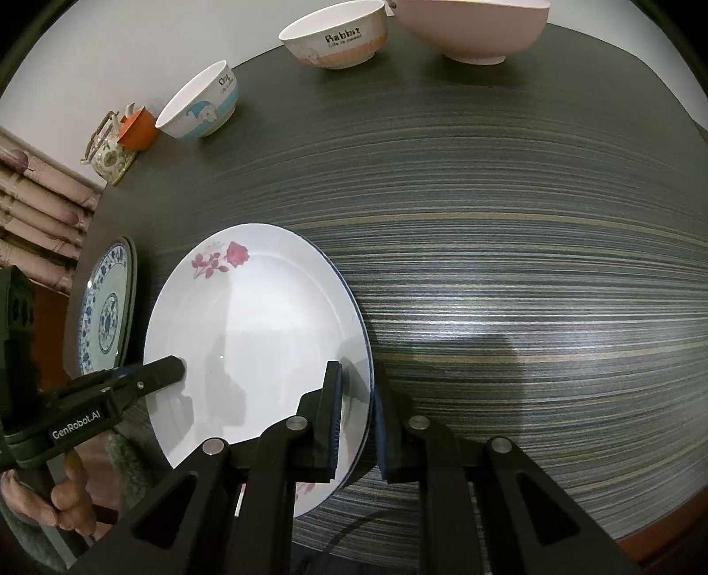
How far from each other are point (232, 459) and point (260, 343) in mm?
94

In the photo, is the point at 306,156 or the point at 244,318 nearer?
the point at 244,318

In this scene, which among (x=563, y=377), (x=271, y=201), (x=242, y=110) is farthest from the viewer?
(x=242, y=110)

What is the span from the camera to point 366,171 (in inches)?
6.44

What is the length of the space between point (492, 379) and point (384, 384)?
2.20 inches

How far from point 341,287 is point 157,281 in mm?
199

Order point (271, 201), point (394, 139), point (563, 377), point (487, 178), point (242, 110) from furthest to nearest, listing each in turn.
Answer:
point (242, 110) → point (271, 201) → point (394, 139) → point (487, 178) → point (563, 377)

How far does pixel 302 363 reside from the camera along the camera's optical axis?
0.14 metres

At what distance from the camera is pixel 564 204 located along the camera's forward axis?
0.12m

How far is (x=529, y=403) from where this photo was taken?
0.11 metres

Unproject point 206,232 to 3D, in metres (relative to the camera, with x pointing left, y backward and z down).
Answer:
(0.123, -0.200, -0.057)

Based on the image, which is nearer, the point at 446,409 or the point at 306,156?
the point at 446,409

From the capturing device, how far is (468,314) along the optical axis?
0.414 ft

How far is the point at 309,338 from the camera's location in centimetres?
14.3

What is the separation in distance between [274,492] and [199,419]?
0.430 feet

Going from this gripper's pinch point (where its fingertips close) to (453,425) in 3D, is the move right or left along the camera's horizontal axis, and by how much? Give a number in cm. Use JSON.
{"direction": "right", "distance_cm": 4.8}

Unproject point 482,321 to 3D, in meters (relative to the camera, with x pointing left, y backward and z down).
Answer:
(-0.063, -0.123, 0.010)

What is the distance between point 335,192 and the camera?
167 mm

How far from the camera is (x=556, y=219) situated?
0.12m

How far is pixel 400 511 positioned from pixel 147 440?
22.9 cm

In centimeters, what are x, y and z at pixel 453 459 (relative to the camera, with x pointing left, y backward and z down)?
(-2.7, -6.1, 4.3)

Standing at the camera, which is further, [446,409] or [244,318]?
[244,318]

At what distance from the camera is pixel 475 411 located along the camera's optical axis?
11.5 cm

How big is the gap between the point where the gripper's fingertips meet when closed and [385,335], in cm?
2.5

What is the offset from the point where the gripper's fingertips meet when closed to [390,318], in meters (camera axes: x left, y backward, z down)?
(-0.018, -0.009, -0.028)

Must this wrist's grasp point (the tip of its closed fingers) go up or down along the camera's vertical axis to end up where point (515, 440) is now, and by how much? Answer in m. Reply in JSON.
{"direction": "down", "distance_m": 0.032}

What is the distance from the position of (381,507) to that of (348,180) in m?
0.20
